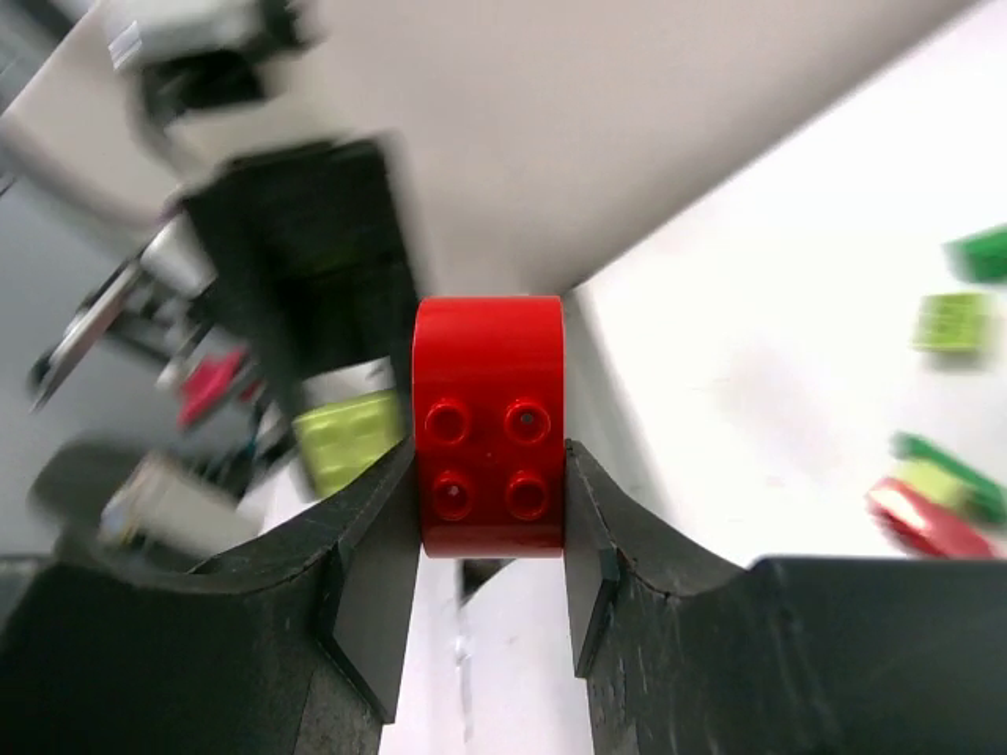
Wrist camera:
Taking the red lego located at x=488, y=354 as the fixed target, in which direction, right or left, must the green lego located at x=952, y=318 travel within the frame?
=> left
Which is it for the red lego located at x=488, y=354 to reach the green lego located at x=952, y=318: farther from the camera, or closer to it?
=> farther
With an aperture of 0.07 m, is the gripper too narrow for the red lego located at x=488, y=354? Reply YES or NO.
=> NO
